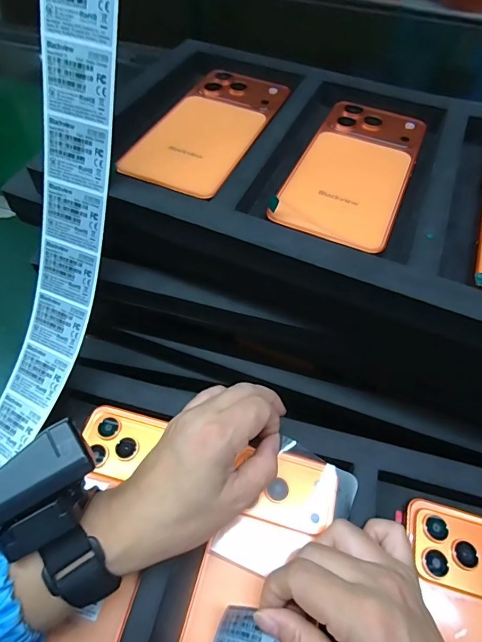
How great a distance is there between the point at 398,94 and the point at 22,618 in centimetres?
42.0

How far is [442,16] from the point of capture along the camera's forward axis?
0.979 meters

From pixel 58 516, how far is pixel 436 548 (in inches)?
8.98

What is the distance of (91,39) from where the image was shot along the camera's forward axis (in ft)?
0.664

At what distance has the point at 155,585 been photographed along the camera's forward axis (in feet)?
0.747

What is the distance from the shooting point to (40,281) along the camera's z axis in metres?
0.266

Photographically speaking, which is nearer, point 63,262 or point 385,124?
point 63,262

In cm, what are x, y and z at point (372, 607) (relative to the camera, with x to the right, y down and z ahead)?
(6.0, 13.0, 18.0)

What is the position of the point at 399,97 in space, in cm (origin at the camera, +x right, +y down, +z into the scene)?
(12.8, -18.1, 32.1)

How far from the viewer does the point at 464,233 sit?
0.256 m

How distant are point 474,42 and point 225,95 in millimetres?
1601

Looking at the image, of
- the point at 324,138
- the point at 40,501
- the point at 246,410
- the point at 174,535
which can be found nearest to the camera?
the point at 40,501

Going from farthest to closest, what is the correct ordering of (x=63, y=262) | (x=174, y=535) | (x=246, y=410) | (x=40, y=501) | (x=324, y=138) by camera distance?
(x=324, y=138), (x=63, y=262), (x=246, y=410), (x=174, y=535), (x=40, y=501)

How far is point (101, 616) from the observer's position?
0.227m

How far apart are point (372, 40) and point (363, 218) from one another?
1.102 meters

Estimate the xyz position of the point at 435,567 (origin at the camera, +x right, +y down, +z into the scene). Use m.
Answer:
(0.122, 0.155, 0.247)

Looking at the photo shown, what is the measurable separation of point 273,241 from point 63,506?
17.1cm

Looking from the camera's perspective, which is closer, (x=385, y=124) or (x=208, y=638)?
(x=208, y=638)

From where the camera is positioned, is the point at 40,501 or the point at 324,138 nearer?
the point at 40,501

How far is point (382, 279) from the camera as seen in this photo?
0.683 ft

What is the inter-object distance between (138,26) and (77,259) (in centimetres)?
108.2

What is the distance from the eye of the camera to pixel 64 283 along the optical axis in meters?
0.262

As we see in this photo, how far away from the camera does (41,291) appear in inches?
10.53
